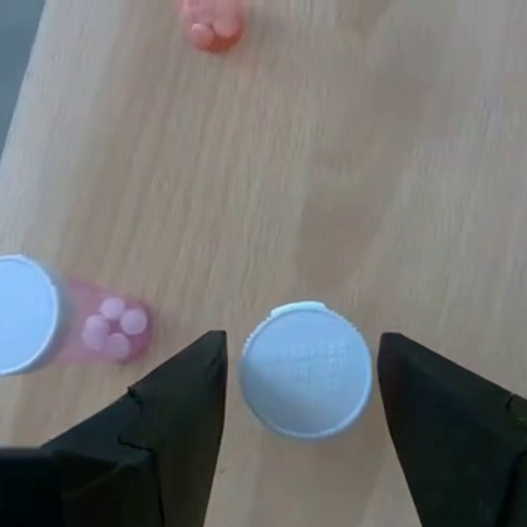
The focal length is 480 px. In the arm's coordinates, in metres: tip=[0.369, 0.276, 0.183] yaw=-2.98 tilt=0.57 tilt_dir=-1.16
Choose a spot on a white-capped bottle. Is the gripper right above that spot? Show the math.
White-capped bottle: at (307, 369)
Going straight down, the gripper lands at: (312, 355)
Offset right in the image ≈ 0.001 m
Offset up in the image ≈ -0.003 m
Image right, in the arm's axes = (cos(yaw), sin(yaw)) = (cos(-2.98), sin(-2.98)) = (-0.987, -0.161)
Image up, in the arm's axes = (-sin(yaw), cos(yaw)) = (0.161, -0.987)
Move = offset right · image right + offset up · image up = 0.001 · (-0.987, -0.161) + (-0.003) · (0.161, -0.987) = (-0.001, 0.003) m
New position = tip + move = (0.369, 0.276) + (-0.001, 0.003) = (0.368, 0.279) m
Length of the move = √((-0.001)² + 0.003²) = 0.003 m
Lined up (within 0.02 m)? 0.003 < 0.02, so yes
